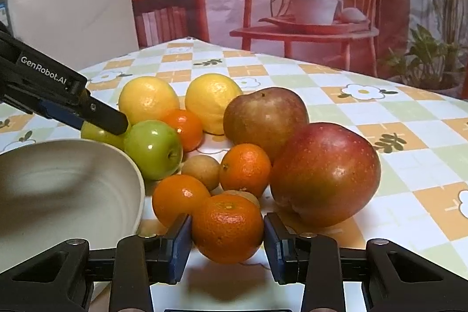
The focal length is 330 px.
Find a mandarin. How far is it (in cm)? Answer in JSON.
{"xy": [228, 227], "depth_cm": 12.8}
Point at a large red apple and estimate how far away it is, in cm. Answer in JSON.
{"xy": [324, 173], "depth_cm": 16.8}
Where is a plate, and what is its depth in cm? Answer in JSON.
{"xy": [24, 188], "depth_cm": 23.6}
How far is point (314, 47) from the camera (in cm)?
93.1
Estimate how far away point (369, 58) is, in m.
0.95
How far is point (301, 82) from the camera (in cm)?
42.2
